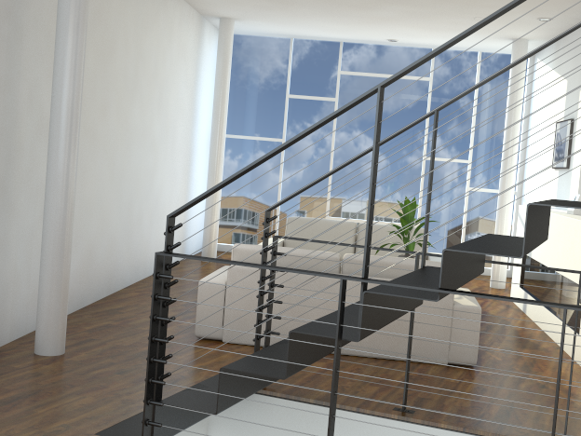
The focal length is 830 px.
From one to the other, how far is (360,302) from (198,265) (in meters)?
5.31

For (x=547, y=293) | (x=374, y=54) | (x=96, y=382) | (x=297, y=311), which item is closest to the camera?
(x=96, y=382)

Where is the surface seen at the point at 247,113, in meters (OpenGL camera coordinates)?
(-0.48, 1.16, -9.15)

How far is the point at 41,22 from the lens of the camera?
4.38 meters

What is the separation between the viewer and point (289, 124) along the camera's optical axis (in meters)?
9.11

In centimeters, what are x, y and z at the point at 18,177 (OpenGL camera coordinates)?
(-140, 21, -428)

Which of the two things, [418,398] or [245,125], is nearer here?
[418,398]

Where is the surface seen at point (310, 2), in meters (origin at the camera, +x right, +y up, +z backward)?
(0.17, 1.81, -6.90)

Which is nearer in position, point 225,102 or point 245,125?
point 225,102

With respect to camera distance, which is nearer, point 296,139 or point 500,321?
point 296,139

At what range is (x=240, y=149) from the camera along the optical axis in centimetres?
918

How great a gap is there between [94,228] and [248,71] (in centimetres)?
406

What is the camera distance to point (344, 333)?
110 inches

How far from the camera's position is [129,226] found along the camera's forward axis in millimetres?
6313

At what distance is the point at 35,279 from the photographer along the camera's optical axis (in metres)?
4.63

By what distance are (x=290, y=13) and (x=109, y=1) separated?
2.46 m

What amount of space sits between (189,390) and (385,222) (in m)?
6.09

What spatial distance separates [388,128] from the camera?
9.00 metres

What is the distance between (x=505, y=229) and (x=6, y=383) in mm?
5419

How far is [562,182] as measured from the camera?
275 inches

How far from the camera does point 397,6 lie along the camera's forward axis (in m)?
6.73

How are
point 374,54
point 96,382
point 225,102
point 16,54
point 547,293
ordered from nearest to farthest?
point 96,382, point 16,54, point 547,293, point 225,102, point 374,54

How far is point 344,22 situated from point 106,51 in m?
2.98
